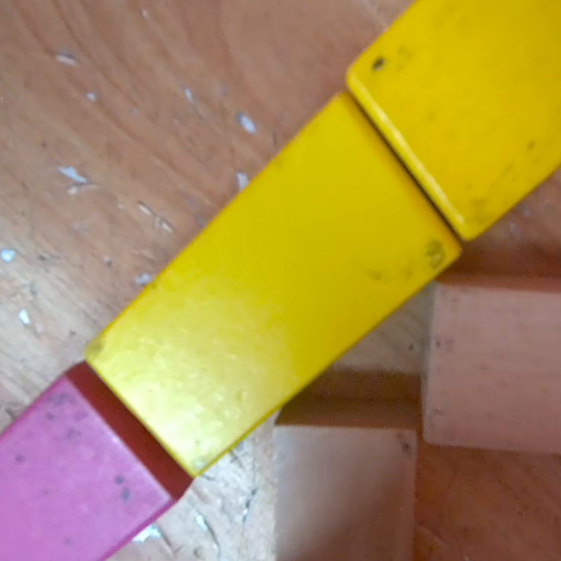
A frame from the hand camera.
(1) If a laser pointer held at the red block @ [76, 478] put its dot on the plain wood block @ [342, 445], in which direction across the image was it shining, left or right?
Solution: right
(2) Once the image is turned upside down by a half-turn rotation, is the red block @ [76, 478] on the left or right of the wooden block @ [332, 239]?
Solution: right
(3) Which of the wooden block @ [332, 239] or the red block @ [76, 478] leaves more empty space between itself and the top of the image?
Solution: the red block
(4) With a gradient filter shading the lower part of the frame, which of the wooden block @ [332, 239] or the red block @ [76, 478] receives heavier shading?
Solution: the red block
